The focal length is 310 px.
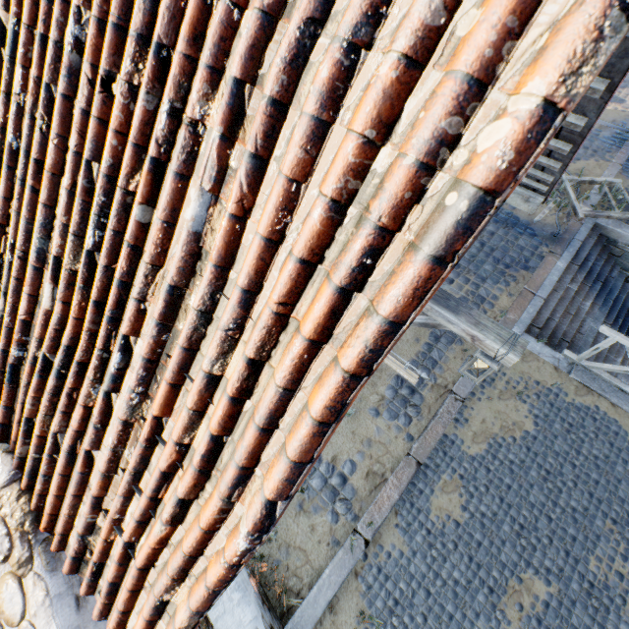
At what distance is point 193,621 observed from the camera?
1.59m

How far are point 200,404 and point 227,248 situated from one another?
73cm

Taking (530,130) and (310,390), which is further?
(310,390)

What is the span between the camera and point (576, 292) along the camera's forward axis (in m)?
7.59

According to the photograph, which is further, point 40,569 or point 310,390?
point 40,569

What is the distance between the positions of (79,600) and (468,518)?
4.93m

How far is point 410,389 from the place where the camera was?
5.90 meters

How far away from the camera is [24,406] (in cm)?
248

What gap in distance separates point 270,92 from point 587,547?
6.89 m

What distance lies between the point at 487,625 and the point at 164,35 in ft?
22.2

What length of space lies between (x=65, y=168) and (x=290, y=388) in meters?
1.96

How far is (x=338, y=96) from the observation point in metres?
1.01

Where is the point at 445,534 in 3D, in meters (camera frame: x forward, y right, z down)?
(4.75, 1.98, 3.31)

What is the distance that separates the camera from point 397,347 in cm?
636

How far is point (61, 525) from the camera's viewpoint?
2.20 m

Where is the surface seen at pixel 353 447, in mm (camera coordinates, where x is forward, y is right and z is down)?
(5402, 667, 2288)

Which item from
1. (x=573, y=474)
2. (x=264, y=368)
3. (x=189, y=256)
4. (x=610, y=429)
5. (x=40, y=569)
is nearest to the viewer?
(x=264, y=368)

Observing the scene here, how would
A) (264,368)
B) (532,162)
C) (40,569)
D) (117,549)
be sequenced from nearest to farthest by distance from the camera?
(532,162) < (264,368) < (117,549) < (40,569)

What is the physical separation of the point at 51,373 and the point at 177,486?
1398mm

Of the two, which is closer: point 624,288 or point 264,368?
point 264,368

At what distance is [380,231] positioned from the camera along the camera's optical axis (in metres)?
0.95

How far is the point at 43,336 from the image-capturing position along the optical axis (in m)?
2.21

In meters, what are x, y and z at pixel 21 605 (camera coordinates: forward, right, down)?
(2.15, -2.01, 1.99)
